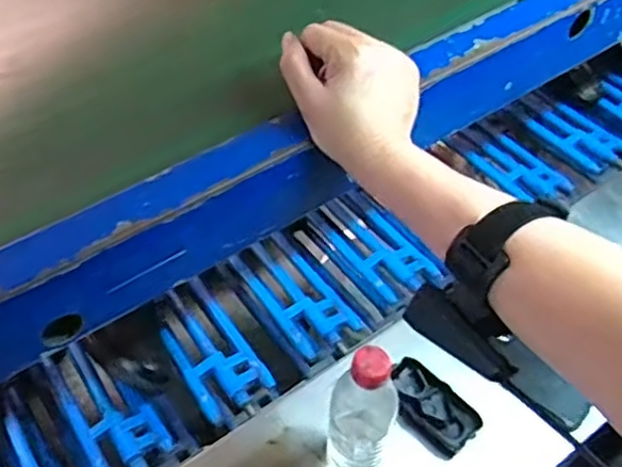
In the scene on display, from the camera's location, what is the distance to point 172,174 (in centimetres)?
44.8

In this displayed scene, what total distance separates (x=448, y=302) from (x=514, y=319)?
50 millimetres

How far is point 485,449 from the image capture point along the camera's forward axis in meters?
0.779

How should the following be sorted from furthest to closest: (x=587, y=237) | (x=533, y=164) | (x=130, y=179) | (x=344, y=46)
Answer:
(x=533, y=164), (x=130, y=179), (x=344, y=46), (x=587, y=237)

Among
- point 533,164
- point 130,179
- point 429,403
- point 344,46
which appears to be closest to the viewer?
point 344,46

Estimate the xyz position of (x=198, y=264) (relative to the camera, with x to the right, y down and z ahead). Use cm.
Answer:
(-8.1, 2.1, 47.9)

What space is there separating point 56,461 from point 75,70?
0.656 meters

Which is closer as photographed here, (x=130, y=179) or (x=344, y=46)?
(x=344, y=46)

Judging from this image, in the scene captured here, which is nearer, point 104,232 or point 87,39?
point 104,232

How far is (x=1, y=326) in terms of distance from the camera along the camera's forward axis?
414 mm

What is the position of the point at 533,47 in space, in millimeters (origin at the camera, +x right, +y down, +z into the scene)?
(189, -161, 591)

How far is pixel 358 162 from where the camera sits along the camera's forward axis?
455 millimetres

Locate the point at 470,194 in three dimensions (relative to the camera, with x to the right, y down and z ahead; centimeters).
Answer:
(9.5, -2.5, 41.8)

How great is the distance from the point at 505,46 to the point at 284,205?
230 millimetres

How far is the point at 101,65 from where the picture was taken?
536 mm

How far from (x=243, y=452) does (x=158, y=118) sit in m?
0.402

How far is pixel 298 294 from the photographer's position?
0.905 meters

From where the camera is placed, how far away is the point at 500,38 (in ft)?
1.810

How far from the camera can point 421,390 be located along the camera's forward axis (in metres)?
0.775

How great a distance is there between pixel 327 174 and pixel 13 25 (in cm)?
30.6

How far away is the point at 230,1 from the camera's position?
0.579 m

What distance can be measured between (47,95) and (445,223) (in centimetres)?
32.3
